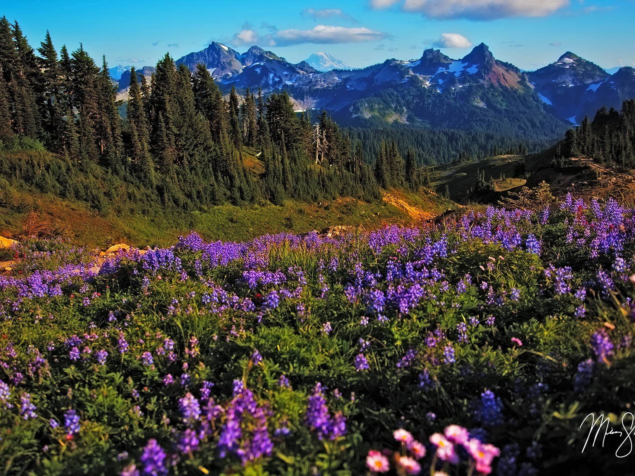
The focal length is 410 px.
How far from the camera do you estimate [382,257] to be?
6918 mm

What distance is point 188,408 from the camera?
10.8ft

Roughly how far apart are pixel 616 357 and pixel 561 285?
2.11m

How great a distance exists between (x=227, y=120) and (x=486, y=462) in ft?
259

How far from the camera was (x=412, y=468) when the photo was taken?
95.4 inches

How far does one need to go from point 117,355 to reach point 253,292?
2.10 metres

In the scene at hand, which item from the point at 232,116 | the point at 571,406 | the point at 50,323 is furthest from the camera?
the point at 232,116

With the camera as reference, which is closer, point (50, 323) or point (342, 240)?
point (50, 323)

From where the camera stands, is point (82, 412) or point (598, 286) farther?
point (598, 286)

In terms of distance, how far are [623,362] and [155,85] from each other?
2691 inches

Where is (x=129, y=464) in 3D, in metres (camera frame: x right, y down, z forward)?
(-1.36, 1.64, 2.93)

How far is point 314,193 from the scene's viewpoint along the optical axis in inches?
2798

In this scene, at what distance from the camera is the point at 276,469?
2907 millimetres

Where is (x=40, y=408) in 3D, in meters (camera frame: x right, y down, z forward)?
(-2.87, 1.77, 4.19)

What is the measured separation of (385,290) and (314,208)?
6284 cm

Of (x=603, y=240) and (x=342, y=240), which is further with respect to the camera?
(x=342, y=240)

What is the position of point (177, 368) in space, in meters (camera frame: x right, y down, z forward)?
(-1.62, 1.51, 4.69)

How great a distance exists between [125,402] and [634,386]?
444cm

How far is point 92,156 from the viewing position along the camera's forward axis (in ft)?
166

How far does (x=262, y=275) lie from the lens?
6.38 meters

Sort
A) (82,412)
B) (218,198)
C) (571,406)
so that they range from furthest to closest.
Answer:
(218,198) > (82,412) > (571,406)

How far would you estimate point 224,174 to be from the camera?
205 feet

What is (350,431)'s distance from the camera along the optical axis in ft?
11.6
